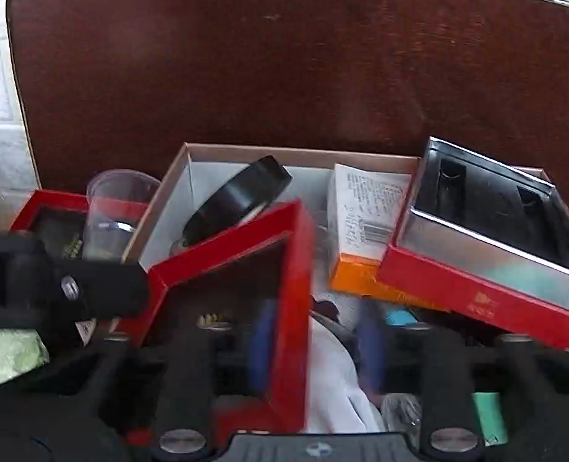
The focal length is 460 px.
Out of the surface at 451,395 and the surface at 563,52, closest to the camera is the surface at 451,395.
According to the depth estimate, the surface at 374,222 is 246 millimeters from the camera.
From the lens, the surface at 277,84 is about 296 millimeters away.
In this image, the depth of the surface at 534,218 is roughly 231 millimeters.
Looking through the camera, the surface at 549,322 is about 177 millimeters away.
